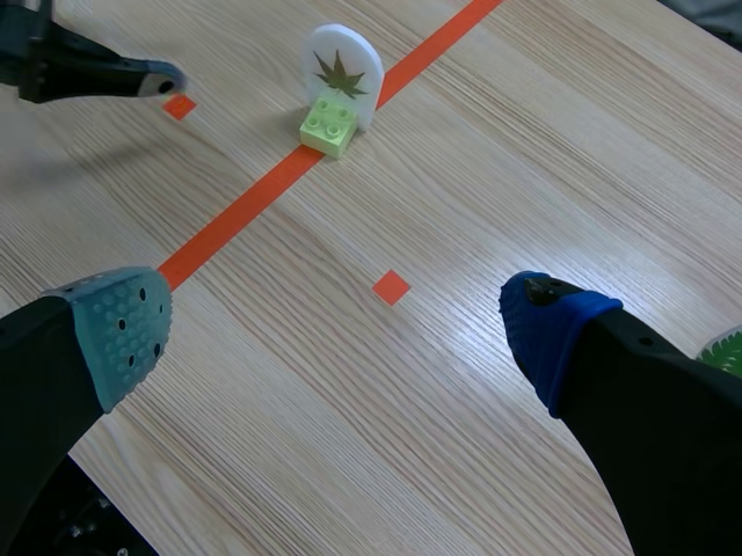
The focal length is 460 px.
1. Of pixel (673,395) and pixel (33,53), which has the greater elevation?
pixel (673,395)
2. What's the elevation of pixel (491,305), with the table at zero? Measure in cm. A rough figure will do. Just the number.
0
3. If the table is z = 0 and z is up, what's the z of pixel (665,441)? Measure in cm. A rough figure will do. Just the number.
23
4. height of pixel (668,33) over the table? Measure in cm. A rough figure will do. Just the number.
0
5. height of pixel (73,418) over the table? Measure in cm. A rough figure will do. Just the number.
20
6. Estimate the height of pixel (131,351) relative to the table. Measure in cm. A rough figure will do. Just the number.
19
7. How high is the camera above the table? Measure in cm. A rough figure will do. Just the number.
30
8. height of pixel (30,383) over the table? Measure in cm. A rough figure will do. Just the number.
22
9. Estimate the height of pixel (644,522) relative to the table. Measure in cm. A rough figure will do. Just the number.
22
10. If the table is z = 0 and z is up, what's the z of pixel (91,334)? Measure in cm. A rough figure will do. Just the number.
21
